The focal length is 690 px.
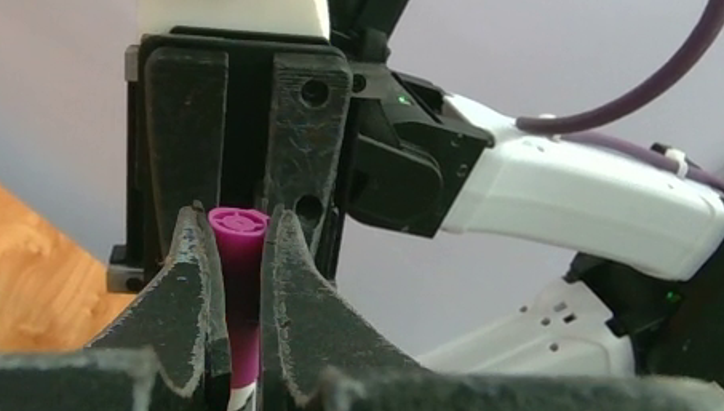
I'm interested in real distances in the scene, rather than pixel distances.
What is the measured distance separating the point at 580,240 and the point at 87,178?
51.0 centimetres

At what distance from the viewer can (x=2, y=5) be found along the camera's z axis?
637 millimetres

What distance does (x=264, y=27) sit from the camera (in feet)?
0.650

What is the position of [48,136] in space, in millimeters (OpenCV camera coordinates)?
(-329, -71, 684)

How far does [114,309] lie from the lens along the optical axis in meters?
0.644

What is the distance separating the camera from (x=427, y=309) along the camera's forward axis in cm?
78.6

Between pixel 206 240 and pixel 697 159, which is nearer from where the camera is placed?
pixel 206 240

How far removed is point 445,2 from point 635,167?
1.096ft

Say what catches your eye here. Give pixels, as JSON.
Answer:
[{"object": "purple cap", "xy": [238, 306]}]

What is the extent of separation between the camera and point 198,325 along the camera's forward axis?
86 millimetres

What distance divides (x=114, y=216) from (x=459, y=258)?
0.372 metres

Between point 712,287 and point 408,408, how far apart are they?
44.2cm

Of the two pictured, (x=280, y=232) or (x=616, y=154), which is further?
(x=616, y=154)

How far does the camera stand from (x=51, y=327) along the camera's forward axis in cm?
55.8

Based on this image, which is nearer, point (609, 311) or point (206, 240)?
point (206, 240)

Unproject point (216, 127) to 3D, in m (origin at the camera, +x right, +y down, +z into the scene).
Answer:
(-0.040, -0.021, 0.186)

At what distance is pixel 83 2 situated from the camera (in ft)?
2.114

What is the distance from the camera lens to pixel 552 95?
2.369 feet
